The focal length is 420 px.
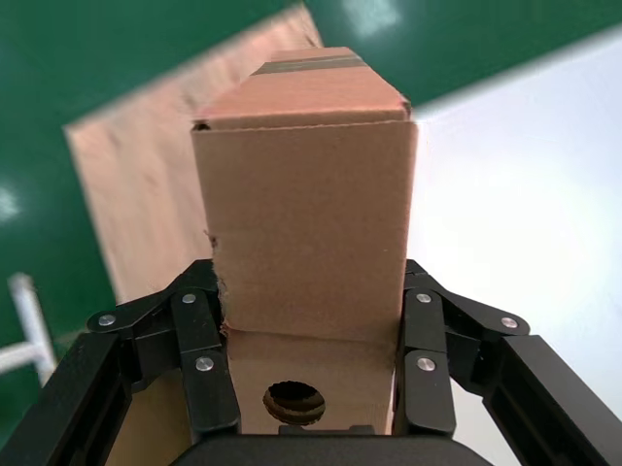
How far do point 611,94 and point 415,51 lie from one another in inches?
7.67

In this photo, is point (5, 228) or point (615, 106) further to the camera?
point (5, 228)

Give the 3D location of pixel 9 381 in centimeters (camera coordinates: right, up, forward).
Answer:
(-48.8, -24.0, 64.0)

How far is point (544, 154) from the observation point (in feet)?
1.492

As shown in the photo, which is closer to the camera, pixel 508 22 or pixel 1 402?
pixel 508 22

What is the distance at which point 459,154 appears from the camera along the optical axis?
470mm

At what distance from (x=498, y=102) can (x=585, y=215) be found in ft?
0.482

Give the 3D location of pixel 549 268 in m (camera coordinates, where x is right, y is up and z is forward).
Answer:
(0.253, -0.038, 0.468)

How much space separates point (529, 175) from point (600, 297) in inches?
5.84

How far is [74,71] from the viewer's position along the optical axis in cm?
54.8

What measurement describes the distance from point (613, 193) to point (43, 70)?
27.90 inches

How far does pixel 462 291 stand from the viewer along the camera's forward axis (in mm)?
489

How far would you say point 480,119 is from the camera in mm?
462

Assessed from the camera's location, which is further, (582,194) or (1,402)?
(1,402)

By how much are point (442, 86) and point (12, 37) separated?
0.580 meters

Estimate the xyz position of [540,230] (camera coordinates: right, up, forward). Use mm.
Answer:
(242, 3, 465)

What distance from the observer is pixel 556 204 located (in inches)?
18.05

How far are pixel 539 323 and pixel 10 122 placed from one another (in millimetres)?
738

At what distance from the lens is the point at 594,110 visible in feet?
1.449

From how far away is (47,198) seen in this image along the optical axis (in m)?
0.581

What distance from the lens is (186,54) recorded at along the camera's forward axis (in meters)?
0.515
